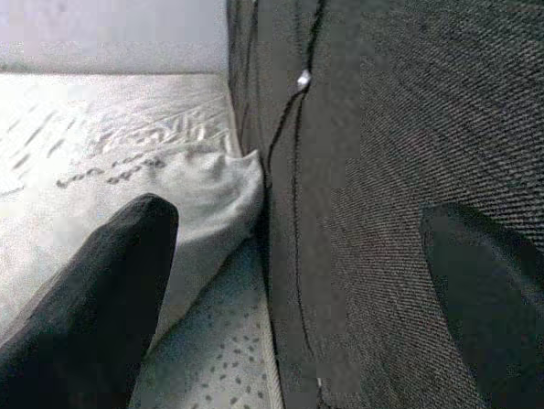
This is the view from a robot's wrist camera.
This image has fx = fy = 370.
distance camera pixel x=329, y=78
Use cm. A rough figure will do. About 22 cm from the camera.
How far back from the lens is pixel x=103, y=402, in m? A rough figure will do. The depth is 0.06 m.
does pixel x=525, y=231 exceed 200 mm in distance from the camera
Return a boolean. False
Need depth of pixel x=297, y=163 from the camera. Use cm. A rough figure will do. 31 cm or so.
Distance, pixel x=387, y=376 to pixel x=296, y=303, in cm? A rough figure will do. Straight line: 18 cm.
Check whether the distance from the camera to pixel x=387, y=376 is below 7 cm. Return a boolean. False
